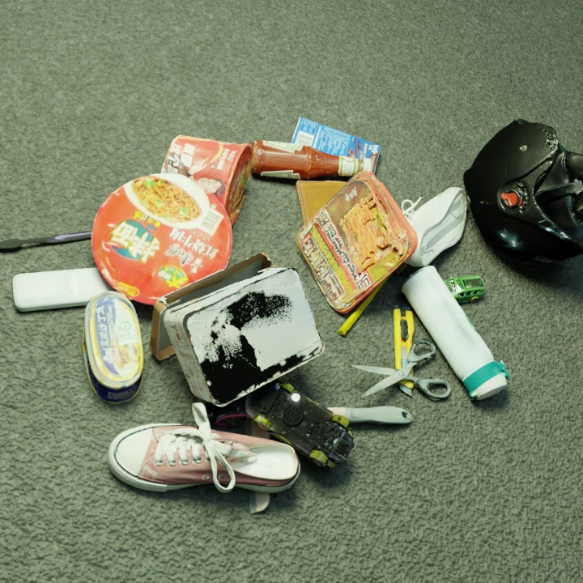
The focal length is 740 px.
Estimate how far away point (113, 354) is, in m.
0.968
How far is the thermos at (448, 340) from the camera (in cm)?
117.1
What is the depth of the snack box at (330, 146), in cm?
133.3
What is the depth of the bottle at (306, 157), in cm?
126.7
